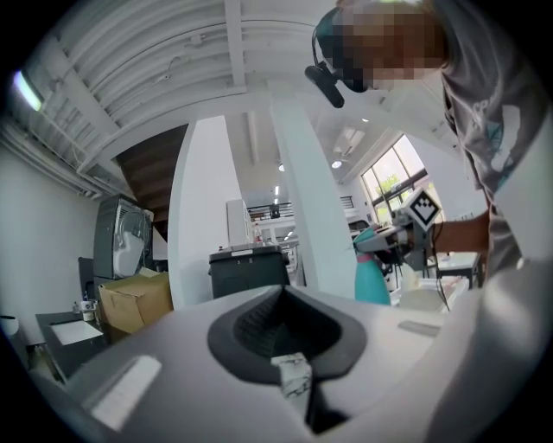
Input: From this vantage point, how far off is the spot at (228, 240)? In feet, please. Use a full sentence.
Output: The spot at (228, 240) lies at roughly 6.0 feet from the camera.
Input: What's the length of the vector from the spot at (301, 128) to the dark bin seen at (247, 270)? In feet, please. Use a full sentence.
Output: Measured point to point, the spot at (301, 128) and the dark bin seen at (247, 270) are 3.3 feet apart.
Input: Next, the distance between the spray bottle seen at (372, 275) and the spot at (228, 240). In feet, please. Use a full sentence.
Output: Measured point to point, the spray bottle seen at (372, 275) and the spot at (228, 240) are 6.2 feet apart.
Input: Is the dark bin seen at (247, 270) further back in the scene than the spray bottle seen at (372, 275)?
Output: yes
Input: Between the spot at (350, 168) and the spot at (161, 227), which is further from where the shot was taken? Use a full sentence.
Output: Of the spot at (161, 227) and the spot at (350, 168), the more distant from the viewpoint is the spot at (350, 168).
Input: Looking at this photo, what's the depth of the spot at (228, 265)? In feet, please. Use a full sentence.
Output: The range from the camera to the spot at (228, 265) is 2.6 feet.
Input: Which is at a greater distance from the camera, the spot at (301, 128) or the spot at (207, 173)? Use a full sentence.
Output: Measured from the camera, the farther of the spot at (301, 128) and the spot at (207, 173) is the spot at (207, 173).
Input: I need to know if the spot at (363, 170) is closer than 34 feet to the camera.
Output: yes
